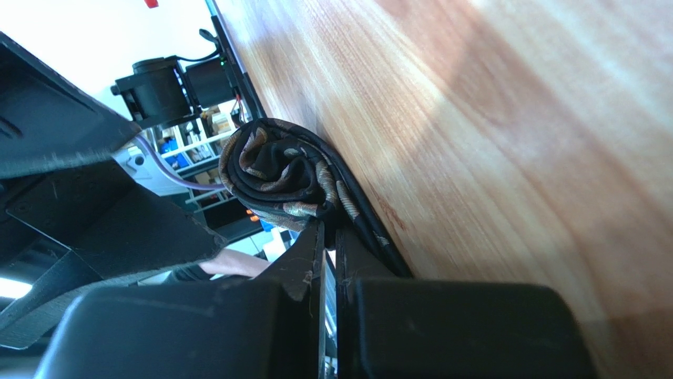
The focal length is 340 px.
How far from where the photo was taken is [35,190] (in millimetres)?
163

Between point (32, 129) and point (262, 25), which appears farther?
point (262, 25)

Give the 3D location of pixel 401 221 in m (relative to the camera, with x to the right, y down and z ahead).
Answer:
(0.020, 0.010, 0.099)

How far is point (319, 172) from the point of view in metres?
0.136

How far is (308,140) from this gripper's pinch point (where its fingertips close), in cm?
4.0

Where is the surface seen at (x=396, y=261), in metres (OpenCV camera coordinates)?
(0.021, 0.024, 0.110)

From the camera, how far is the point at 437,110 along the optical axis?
2.37 inches

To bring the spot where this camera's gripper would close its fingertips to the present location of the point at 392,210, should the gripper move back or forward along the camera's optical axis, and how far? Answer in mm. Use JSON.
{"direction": "back", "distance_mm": 46}

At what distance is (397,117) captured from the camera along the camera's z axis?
7.6cm

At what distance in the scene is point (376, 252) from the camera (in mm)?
115

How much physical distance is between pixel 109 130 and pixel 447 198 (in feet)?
0.336

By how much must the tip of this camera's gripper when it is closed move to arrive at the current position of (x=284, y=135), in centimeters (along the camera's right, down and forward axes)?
(-2.2, -4.2, 0.7)

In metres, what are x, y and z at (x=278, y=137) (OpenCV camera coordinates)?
(-0.025, -0.024, 0.158)

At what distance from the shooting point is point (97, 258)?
0.181 metres

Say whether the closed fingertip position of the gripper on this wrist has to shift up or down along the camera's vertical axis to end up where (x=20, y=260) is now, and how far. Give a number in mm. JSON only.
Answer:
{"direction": "down", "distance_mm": 21}

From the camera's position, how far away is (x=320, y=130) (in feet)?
0.503

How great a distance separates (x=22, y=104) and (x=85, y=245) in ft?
0.325

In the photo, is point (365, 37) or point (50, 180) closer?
point (365, 37)

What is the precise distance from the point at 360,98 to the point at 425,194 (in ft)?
0.108

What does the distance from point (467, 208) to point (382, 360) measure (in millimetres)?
41

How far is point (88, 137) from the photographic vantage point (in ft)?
0.343

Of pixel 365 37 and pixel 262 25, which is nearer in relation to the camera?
pixel 365 37

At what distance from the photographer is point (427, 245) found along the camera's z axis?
8.8 cm

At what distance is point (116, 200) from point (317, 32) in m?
0.164

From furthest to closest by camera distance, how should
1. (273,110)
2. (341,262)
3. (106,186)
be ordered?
(273,110), (106,186), (341,262)

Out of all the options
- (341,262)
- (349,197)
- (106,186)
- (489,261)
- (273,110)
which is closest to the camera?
(489,261)

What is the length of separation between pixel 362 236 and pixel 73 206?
0.529ft
